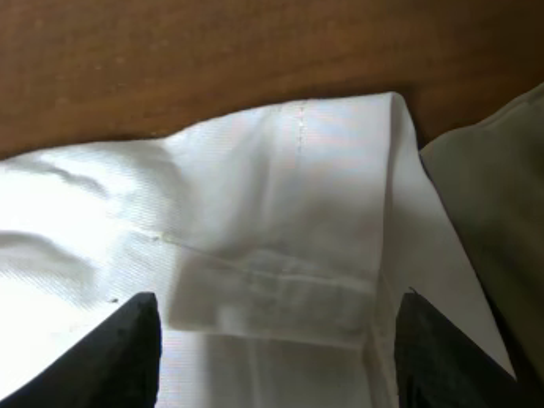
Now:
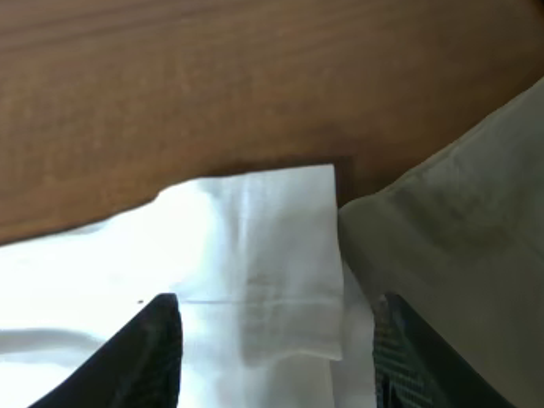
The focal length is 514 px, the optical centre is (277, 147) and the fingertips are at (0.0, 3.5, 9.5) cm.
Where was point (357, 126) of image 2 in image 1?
[444, 42]
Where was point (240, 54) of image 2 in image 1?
out of view
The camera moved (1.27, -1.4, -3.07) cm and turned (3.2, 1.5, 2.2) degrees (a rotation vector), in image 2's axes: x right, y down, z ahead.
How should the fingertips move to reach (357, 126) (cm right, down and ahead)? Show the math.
Same point in image 1: (444, 42)
Lens distortion: small
With the camera's turn undone = (444, 42) rotated by (-3.2, -1.5, -2.2) degrees = (424, 66)
Parallax in x = 424 - 357 = 67 px
Pixels from centre = 424 - 277 = 147 px
Depth = (focal length * move right - pixels from centre * move ahead) / parallax = (514 * 1.27 - 147 * (-3.07)) / 67 = (652.78 - (-451.29)) / 67 = 1104.07 / 67 = 16.5 cm
Right of the camera = (x - centre x) * depth / focal length = (357 - 277) * 16.5 / 514 = 2.6 cm
Down from the camera = (y - centre y) * depth / focal length = (126 - 147) * 16.5 / 514 = -0.7 cm
From the fingertips = (right, down, depth) - fingertips = (2.6, -0.7, 16.5) - (0.0, 3.5, 9.5) = (2.6, -4.2, 7.0) cm
Is that point where the fingertips would close? no
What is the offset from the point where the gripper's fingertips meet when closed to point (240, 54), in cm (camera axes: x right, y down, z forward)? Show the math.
Same point in image 1: out of view, so can't triangulate
Depth by eye: about 18.2 cm
Right of the camera = (x - centre x) * depth / focal length = (240 - 277) * 18.2 / 514 = -1.3 cm
Down from the camera = (y - centre y) * depth / focal length = (54 - 147) * 18.2 / 514 = -3.3 cm
From the fingertips = (right, down, depth) - fingertips = (-1.3, -3.3, 18.2) - (0.0, 3.5, 9.5) = (-1.3, -6.8, 8.7) cm
Is that point where the fingertips would close? no
